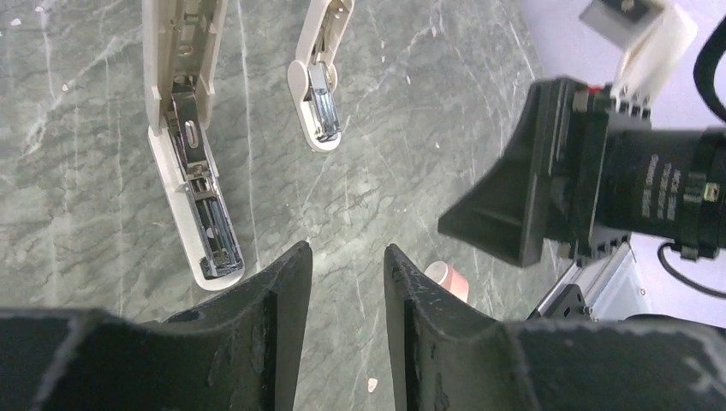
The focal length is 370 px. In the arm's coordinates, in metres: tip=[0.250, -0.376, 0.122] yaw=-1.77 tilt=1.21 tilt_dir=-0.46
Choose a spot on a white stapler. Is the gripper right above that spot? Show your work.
White stapler: at (311, 70)
Going straight down, the gripper lands at: (252, 267)
Offset right in the picture ≈ 0.019 m
Offset up in the picture ≈ 0.134 m
Picture right, in the arm's axes = (cos(yaw), sin(yaw)) = (cos(-1.77), sin(-1.77)) = (-0.198, -0.980)
Picture up, in the arm's axes = (-sin(yaw), cos(yaw)) = (0.980, -0.198)
Move = offset right × picture right + offset up × picture up = 0.019 × (-0.198, -0.980) + 0.134 × (0.980, -0.198) = (0.128, -0.045) m
Goal = tip + move = (0.250, -0.376) + (0.128, -0.045) = (0.378, -0.421) m
Distance to move = √(0.128² + (-0.045)²) = 0.136 m
Lined up (within 0.02 m)? 0.136 ≥ 0.02, so no
